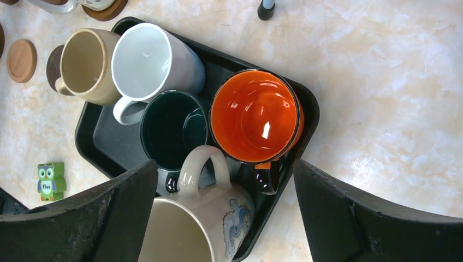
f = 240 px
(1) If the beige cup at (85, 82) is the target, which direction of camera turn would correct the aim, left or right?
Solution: left
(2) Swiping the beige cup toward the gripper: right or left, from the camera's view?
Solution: right
